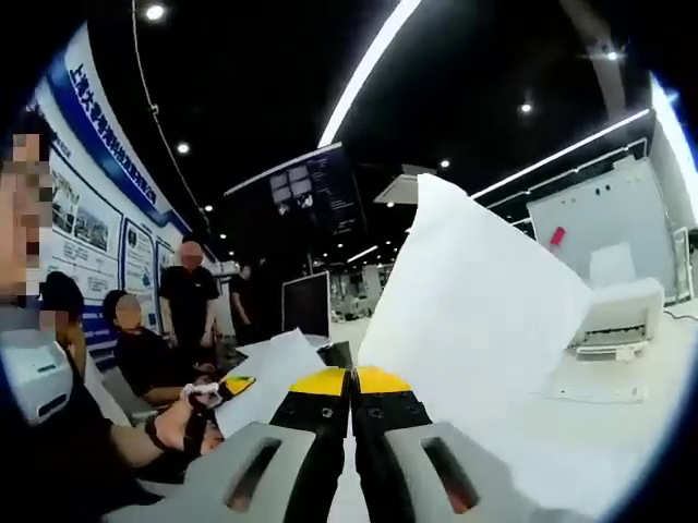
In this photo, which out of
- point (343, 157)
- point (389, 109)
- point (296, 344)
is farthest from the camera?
point (389, 109)

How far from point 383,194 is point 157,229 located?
3289 mm

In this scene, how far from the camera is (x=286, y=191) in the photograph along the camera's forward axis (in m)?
0.833

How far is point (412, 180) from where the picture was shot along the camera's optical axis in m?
3.120

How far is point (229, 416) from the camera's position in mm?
257

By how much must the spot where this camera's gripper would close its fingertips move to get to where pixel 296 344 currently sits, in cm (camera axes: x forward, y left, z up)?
(25.8, 10.8, -9.0)

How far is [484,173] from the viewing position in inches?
136.38

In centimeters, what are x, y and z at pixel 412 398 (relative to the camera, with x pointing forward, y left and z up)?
(7.7, -2.5, -5.3)

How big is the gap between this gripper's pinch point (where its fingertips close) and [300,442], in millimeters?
81

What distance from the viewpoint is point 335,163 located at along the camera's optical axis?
773mm

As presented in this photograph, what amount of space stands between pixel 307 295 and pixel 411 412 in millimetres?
809

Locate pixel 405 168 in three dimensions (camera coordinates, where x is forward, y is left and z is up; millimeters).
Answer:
(3038, -793, 1381)

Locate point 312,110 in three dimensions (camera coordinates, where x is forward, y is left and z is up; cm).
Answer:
(201.4, 39.9, 162.9)

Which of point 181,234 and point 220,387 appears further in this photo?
point 181,234

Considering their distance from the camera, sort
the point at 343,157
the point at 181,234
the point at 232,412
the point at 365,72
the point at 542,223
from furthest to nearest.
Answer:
the point at 181,234
the point at 365,72
the point at 542,223
the point at 343,157
the point at 232,412

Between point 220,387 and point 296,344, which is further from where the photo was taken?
point 296,344

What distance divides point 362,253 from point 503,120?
172.87 inches

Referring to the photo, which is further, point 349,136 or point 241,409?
point 349,136

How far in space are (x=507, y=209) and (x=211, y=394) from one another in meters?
6.861

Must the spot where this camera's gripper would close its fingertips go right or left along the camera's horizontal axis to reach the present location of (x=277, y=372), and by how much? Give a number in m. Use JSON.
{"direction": "left", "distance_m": 0.129}

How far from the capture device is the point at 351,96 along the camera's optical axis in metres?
1.499

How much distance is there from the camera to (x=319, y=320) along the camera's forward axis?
2.544 feet

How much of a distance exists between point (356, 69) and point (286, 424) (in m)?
1.891

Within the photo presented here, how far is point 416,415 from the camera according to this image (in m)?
0.066

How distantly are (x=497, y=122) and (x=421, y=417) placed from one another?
3507mm

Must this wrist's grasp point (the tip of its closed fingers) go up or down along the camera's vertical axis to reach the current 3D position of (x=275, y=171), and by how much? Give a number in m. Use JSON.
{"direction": "up", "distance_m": 0.425}

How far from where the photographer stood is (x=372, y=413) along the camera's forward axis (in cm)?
7.0
